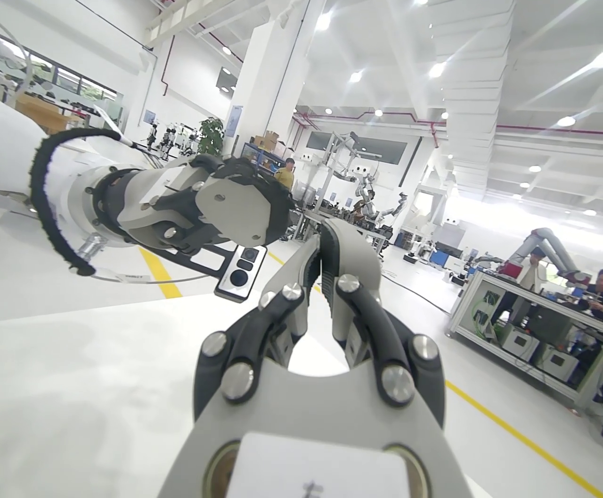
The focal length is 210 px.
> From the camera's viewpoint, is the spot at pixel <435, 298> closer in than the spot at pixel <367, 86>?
yes
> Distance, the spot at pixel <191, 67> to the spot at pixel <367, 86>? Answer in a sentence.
The distance of the spot at pixel <191, 67> from the spot at pixel <367, 86> is about 5.33 m.
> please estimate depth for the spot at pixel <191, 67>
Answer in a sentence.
The camera is separated from the spot at pixel <191, 67> by 6.37 m.
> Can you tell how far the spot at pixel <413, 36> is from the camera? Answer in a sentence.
Measured from the camera, the spot at pixel <413, 36> is 3.91 m away.
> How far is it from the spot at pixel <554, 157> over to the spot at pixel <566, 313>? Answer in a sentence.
The spot at pixel <554, 157> and the spot at pixel <566, 313> sit about 4.60 m from each other.
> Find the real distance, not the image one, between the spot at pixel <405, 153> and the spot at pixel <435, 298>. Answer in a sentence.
The real-world distance between the spot at pixel <405, 153> and the spot at pixel <435, 298> is approximately 4.47 m.
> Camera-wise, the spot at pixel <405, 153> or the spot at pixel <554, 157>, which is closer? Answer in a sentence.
Between the spot at pixel <405, 153> and the spot at pixel <554, 157>, the lens is nearest to the spot at pixel <554, 157>.
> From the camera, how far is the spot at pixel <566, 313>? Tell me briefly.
The depth of the spot at pixel <566, 313> is 2.12 m.
